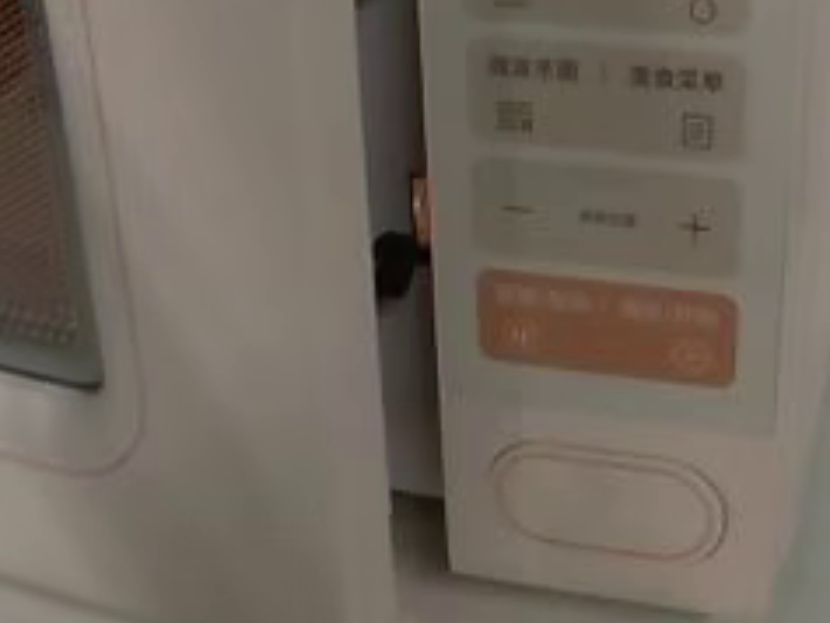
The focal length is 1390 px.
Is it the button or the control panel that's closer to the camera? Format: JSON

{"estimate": "control panel"}

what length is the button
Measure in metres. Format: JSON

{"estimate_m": 0.055}

